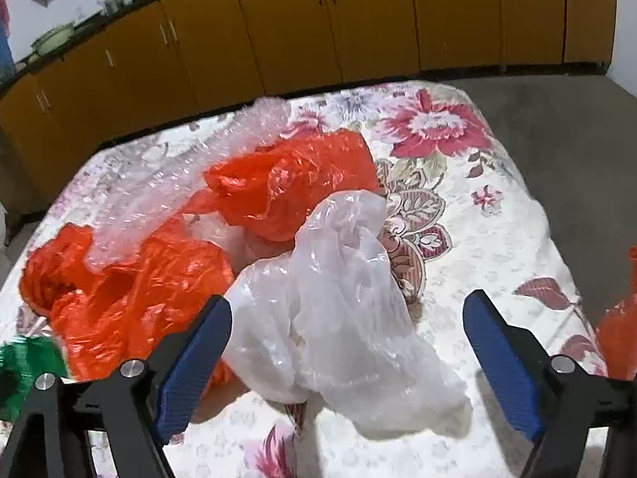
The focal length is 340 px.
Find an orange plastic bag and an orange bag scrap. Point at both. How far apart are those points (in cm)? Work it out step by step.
Orange plastic bag: pixel (267, 191), depth ≈ 13.5 cm
Orange bag scrap: pixel (110, 316), depth ≈ 14.4 cm
Difference in the image plane ≈ 11.5 cm
Depth difference = 14.4 - 13.5 = 0.9 cm
Distance = sqrt(difference in the image plane^2 + depth difference^2) = sqrt(11.5^2 + 0.9^2) = 11.5 cm
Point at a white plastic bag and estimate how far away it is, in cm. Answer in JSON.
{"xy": [319, 316], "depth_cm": 11.7}
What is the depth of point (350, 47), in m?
1.423
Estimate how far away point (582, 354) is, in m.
0.129
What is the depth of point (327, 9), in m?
1.303
